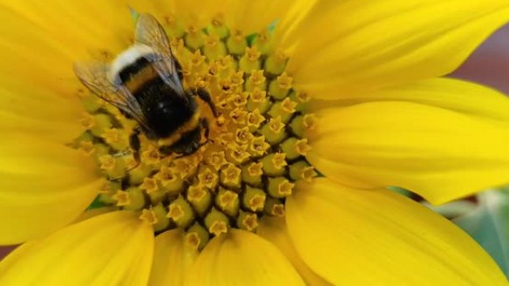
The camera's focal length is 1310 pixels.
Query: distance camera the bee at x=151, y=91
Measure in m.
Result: Looks like 0.164 m.
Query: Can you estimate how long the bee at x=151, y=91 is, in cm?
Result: I'd put the bee at x=151, y=91 at 1.5 cm.
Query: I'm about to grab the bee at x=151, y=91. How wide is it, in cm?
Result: I'd say 0.9 cm.
